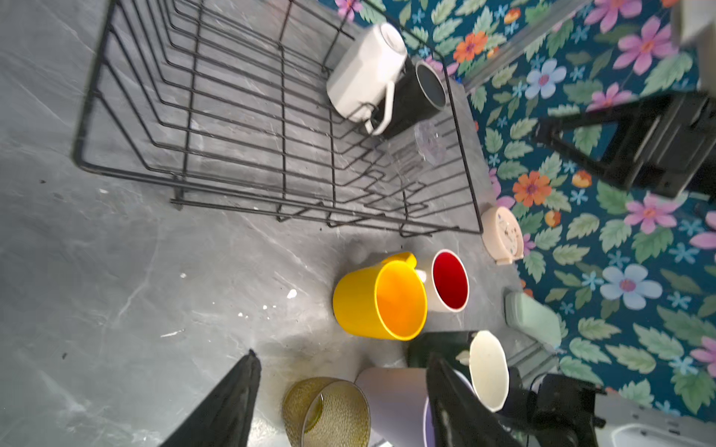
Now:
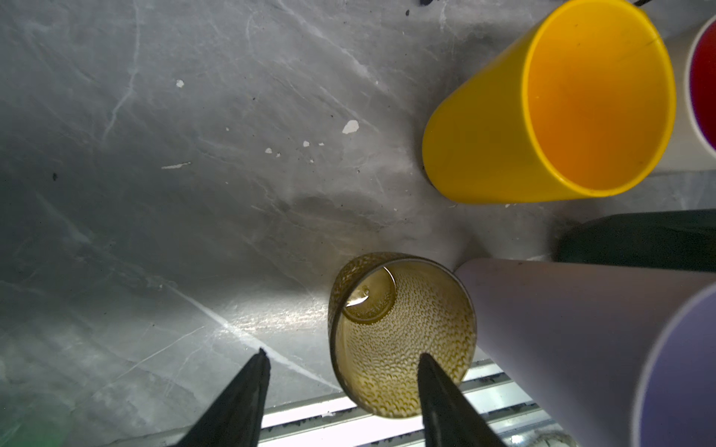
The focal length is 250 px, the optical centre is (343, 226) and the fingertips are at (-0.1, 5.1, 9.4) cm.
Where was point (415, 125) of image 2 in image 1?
[328, 290]
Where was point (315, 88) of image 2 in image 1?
[271, 272]
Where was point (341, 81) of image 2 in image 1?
[286, 267]
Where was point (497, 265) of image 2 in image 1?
[377, 372]
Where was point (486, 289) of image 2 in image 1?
[374, 387]
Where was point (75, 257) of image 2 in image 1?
[66, 428]
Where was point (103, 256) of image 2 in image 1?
[94, 421]
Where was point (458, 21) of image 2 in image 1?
[345, 232]
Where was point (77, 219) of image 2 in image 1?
[76, 391]
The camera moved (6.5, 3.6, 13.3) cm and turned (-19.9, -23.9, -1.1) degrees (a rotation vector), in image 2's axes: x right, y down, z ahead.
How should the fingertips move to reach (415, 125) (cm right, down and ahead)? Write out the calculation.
Match in image 1: (328, 290)
Lens distortion: small, but non-square pixels can throw off triangulation
Depth by eye ≈ 19.7 cm
Right of the camera ≈ 5.7 cm
Down from the camera ≈ -7.5 cm
From the fingertips = (right, down, depth) - fingertips = (5.7, -7.5, 19.7) - (-0.1, 5.1, 9.4) = (5.8, -12.6, 10.3) cm
If I closed now, would that point be between the fingertips? no
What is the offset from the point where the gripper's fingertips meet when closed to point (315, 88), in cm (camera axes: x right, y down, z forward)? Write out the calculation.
Match in image 1: (271, 272)
Lens distortion: small, but non-square pixels can throw off triangulation
Depth by eye ≈ 18.4 cm
Right of the camera ≈ -2.1 cm
Down from the camera ≈ -9.6 cm
From the fingertips = (right, down, depth) - fingertips = (-2.1, -9.6, 18.4) - (-0.1, 5.1, 9.4) = (-2.0, -14.7, 9.0) cm
If I closed now, would that point be between the fingertips? no
